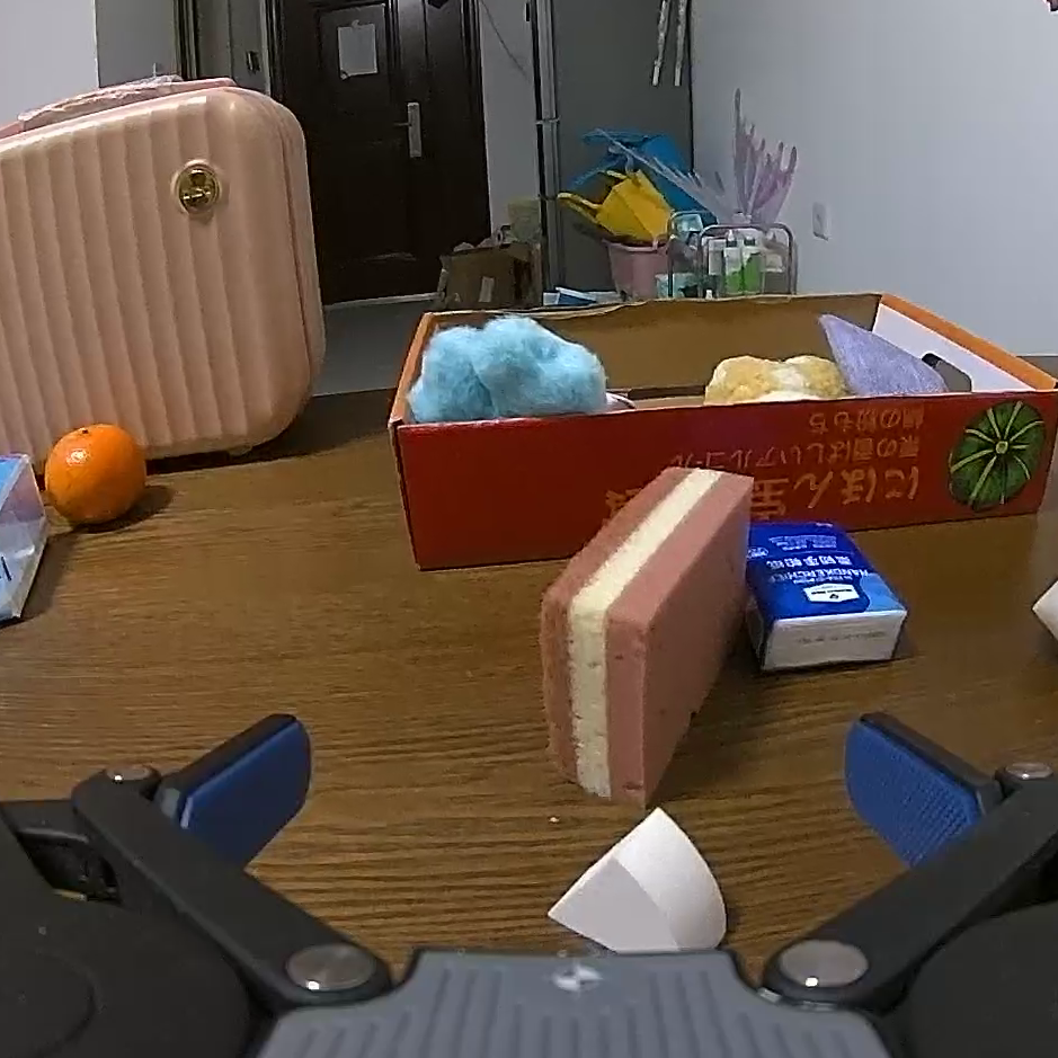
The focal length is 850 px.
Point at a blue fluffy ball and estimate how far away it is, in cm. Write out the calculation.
Position in the image: (500, 370)
Opposite edges: (415, 374), (599, 361)
Span in the image = √((599 − 415)² + (374 − 361)²) = 184 px
Real span ≈ 8.0 cm
Depth = focal length × real span ÷ span in the image = 850 × 8.0 ÷ 184 = 37.0 cm
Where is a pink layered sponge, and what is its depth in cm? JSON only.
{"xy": [641, 629], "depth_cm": 21.3}
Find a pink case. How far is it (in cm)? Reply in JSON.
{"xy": [100, 291], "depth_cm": 44.3}
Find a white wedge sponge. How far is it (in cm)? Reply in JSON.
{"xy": [647, 888], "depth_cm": 17.8}
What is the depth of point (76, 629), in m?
0.340
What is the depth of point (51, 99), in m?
2.057
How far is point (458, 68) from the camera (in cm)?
416.2
